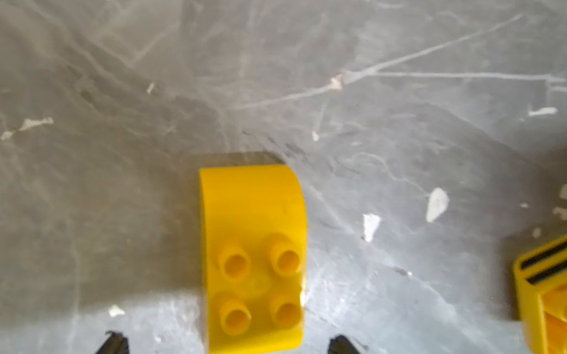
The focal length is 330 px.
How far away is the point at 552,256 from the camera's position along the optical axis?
16.2 cm

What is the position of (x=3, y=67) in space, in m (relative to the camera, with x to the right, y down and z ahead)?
(-0.083, -0.030, 0.083)

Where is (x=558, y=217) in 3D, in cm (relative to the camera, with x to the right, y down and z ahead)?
(11.8, 1.6, 17.2)

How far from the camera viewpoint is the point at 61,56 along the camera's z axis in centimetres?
8.8

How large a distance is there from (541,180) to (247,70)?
136 millimetres

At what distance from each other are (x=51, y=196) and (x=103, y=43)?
0.159 ft

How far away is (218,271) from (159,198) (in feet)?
0.101

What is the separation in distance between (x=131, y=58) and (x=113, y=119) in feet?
0.063

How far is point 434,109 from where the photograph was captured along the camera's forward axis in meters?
0.139

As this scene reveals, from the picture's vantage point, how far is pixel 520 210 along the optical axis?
16.3 cm

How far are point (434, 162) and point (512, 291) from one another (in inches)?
2.87

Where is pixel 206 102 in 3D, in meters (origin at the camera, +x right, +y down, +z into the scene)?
(-0.026, -0.024, 0.107)

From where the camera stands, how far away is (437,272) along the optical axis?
0.154 meters

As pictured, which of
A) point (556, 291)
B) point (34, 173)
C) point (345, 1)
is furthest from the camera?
point (556, 291)

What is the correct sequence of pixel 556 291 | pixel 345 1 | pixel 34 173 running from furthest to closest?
1. pixel 556 291
2. pixel 345 1
3. pixel 34 173

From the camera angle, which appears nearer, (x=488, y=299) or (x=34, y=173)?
(x=34, y=173)

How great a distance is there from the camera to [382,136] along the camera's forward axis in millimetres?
133

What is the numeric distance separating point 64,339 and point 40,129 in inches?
2.68

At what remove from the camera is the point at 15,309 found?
0.314 ft

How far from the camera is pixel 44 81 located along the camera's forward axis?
0.088 meters

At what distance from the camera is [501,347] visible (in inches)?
6.89

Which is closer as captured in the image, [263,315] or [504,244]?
[263,315]
